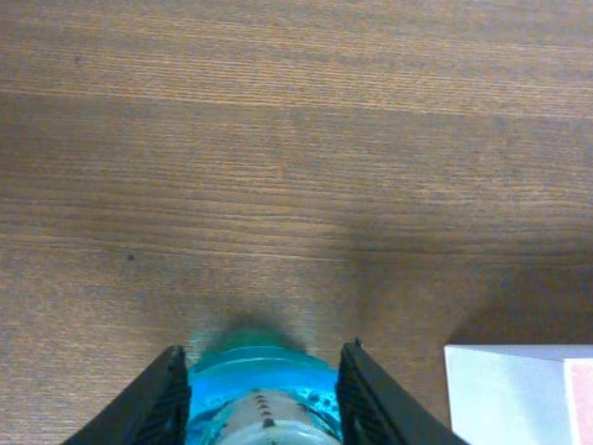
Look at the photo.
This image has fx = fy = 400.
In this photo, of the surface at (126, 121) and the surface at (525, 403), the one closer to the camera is the surface at (525, 403).
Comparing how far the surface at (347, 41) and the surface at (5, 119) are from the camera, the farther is the surface at (347, 41).
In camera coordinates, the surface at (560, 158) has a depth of 29 cm.
